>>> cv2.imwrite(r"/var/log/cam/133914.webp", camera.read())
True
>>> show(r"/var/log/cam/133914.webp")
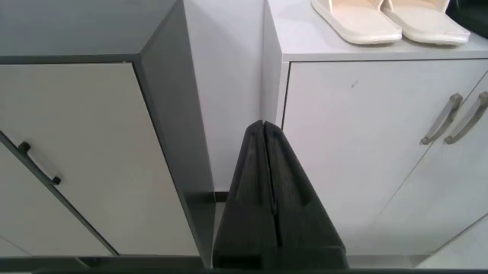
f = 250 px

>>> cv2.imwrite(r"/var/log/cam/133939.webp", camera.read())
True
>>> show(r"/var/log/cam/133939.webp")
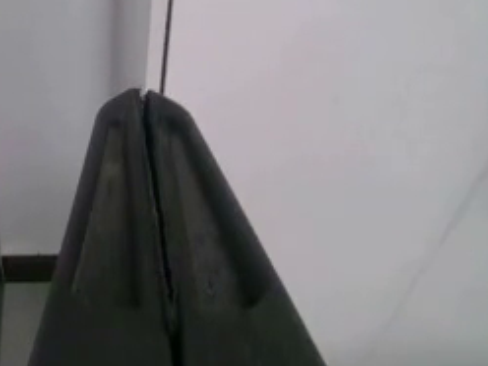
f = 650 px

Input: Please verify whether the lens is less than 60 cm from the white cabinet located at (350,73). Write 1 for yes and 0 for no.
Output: 1
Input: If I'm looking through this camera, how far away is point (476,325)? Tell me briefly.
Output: Approximately 55.4 cm.
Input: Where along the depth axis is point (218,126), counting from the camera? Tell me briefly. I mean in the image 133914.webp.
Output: Around 57.6 cm.
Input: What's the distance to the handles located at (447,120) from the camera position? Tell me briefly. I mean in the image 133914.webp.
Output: Depth: 27.0 cm.
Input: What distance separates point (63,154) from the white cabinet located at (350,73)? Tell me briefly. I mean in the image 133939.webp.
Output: Close to 38.5 cm.
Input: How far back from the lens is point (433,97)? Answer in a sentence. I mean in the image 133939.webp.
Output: The camera is 34.7 cm from point (433,97).
